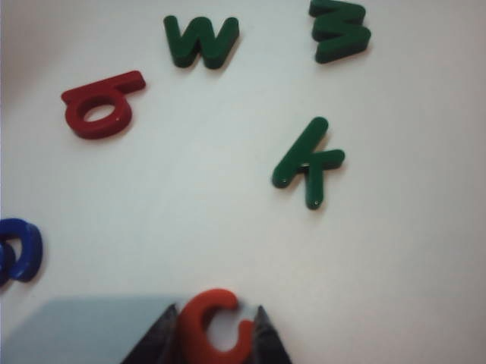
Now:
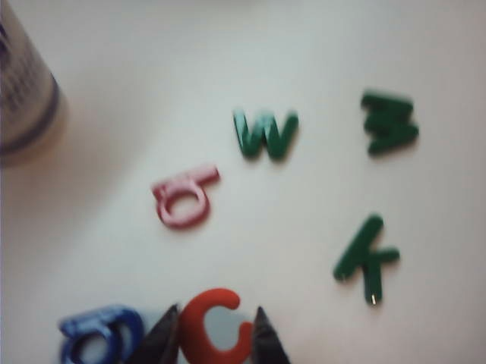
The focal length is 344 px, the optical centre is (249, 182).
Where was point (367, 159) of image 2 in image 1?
[314, 65]
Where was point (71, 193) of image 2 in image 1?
out of view
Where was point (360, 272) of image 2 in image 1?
[301, 177]
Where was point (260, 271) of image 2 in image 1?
[186, 181]
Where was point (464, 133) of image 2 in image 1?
[418, 39]
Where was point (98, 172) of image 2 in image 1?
[3, 81]
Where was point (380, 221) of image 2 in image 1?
[326, 124]
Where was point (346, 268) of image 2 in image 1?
[286, 172]
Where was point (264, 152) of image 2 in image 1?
[198, 58]
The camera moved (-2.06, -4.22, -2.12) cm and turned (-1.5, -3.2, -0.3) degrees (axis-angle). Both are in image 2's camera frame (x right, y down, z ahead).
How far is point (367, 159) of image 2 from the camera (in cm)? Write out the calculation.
Same point in image 1: (314, 65)
Lens distortion: small
Corrected for the turn = (314, 65) rotated by (1.5, 3.2, 0.3) degrees = (335, 54)
Disparity in y = 54 − 159 = -105 px
Pixels from centre = 54 − 182 = -128 px
Depth = (focal length × move down − pixels from centre × move ahead) / disparity = (344 × (-4.22) − (-128) × (-2.12)) / (-105) = (-1451.68 − 271.36) / (-105) = -1723.04 / (-105) = 16.4 cm
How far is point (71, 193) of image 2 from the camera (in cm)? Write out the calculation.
Same point in image 1: out of view, so can't triangulate
Depth ≈ 16.7 cm
